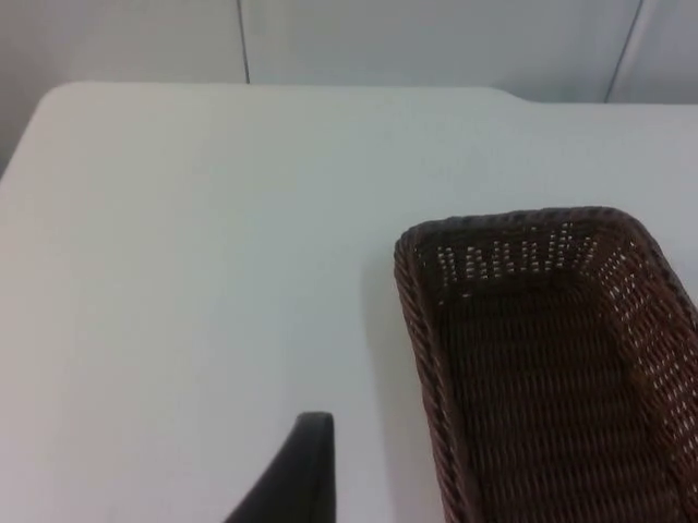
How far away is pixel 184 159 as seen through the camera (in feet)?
2.135

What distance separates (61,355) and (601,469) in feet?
1.271

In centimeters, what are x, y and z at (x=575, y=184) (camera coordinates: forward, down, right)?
(63.6, -8.5, 21.0)

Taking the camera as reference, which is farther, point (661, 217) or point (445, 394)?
point (661, 217)

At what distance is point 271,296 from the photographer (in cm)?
53.9

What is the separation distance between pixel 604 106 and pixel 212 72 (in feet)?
1.381

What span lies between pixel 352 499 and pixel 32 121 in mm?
512

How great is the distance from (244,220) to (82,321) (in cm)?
16.0

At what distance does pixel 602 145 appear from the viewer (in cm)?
67.5

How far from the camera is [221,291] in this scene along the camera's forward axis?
1.779ft

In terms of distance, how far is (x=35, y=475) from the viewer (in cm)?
43.8

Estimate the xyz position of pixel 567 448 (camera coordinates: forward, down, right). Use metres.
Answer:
(0.448, 0.116, 0.142)

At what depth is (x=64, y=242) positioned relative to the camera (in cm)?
57.5

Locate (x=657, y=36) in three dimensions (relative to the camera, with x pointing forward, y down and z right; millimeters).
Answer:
(690, -243, 311)

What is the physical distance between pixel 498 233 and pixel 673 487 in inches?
8.15

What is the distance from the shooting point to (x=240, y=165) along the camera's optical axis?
2.123 ft

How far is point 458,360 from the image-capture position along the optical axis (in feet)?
1.618

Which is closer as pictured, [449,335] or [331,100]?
[449,335]

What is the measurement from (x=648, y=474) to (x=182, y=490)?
300 millimetres

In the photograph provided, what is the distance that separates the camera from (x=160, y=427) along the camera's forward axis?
1.514 feet

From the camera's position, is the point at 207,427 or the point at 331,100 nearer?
the point at 207,427
